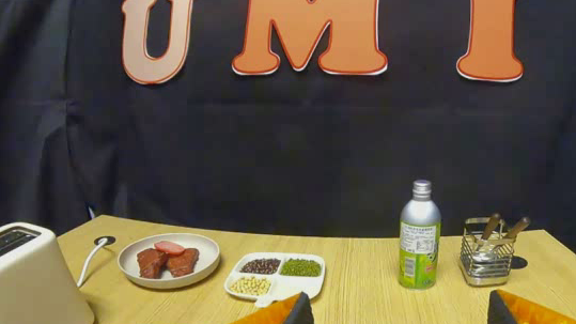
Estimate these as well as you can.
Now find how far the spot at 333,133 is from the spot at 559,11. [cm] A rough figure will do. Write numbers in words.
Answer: Sixty-five centimetres
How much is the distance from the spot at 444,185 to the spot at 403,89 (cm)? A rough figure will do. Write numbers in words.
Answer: Twenty-eight centimetres
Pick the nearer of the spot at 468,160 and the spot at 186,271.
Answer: The spot at 186,271
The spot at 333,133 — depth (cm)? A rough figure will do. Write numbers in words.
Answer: Eighty-one centimetres
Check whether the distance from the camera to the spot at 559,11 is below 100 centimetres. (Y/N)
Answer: Y
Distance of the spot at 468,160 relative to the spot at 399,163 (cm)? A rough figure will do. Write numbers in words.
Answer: Seventeen centimetres
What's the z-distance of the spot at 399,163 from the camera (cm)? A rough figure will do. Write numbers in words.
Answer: Seventy-eight centimetres
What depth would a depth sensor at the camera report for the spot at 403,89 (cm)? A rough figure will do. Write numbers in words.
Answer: Seventy-four centimetres
